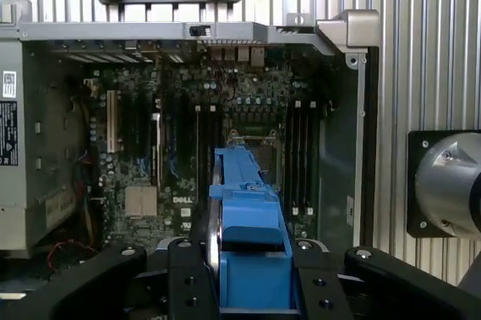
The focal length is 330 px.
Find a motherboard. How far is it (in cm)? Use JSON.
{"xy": [258, 89], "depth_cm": 46.0}
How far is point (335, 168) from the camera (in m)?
0.406
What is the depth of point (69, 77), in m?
0.417
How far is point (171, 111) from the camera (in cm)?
46.4
